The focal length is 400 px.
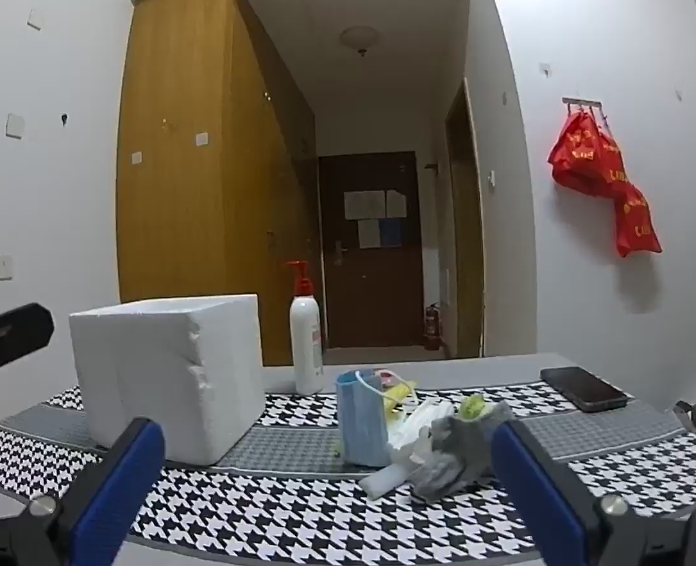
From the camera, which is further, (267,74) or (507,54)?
(267,74)

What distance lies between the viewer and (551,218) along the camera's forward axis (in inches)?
54.53

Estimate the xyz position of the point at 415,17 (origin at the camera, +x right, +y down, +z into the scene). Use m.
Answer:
(0.474, -1.797, 2.187)

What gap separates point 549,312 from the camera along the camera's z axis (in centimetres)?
140.6

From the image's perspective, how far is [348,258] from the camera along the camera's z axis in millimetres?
4141

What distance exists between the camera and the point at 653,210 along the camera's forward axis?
1.327 m

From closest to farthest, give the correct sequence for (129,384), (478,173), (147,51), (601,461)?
1. (601,461)
2. (129,384)
3. (147,51)
4. (478,173)

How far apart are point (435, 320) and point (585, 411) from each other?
11.622 feet

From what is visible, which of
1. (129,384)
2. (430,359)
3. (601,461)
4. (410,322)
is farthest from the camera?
(410,322)

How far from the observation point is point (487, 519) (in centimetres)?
24.8

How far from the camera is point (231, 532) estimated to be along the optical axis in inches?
9.69

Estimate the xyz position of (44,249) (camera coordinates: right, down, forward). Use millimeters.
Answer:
(-1165, -149, 1186)

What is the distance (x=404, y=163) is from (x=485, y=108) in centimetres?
218.6

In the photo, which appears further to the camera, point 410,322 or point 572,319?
point 410,322

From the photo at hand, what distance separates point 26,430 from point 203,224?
1.337m

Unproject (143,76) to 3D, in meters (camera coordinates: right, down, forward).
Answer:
(-1.024, -1.083, 1.617)

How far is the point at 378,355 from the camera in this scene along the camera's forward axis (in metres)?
3.765

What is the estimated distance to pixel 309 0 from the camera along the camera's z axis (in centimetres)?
198.5

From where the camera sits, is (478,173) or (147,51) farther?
(478,173)

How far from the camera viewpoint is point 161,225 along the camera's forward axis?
64.94 inches

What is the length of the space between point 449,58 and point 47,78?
8.292ft

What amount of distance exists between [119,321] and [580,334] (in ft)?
5.193

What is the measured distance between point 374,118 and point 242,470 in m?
4.188
